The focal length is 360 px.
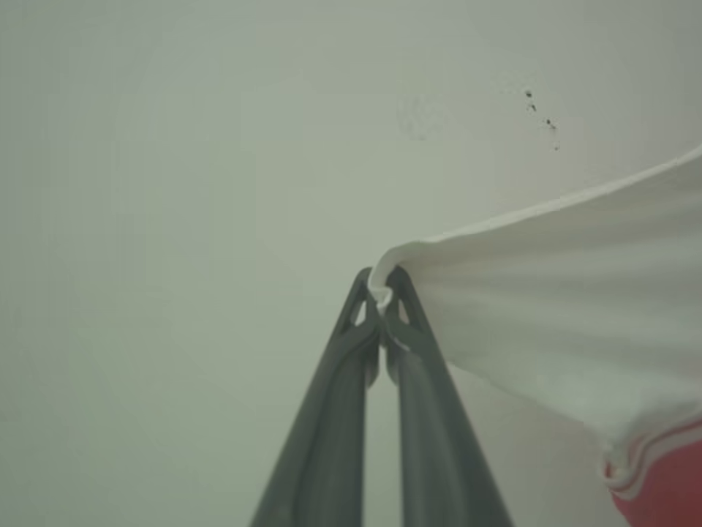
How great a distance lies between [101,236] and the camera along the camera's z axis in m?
0.360

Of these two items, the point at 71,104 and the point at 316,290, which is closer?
the point at 316,290

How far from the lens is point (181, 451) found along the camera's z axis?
331mm

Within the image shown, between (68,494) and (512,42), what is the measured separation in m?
0.570

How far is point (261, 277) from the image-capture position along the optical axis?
30.5cm

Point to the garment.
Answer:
(659, 329)

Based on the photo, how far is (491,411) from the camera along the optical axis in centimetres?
25.3

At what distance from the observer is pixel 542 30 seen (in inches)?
9.27

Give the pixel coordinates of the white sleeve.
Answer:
(550, 293)

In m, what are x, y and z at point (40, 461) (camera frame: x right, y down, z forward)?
(-0.314, 0.201, 0.385)

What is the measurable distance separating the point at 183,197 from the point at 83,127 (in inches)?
8.14

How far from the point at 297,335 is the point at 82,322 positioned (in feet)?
0.720

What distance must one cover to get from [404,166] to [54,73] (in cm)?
48.3

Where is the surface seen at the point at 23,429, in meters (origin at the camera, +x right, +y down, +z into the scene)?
(-0.339, 0.172, 0.395)

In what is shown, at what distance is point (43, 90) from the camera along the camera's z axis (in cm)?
46.7

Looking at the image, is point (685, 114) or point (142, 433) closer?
point (685, 114)

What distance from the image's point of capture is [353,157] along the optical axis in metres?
0.280

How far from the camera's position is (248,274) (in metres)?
0.309
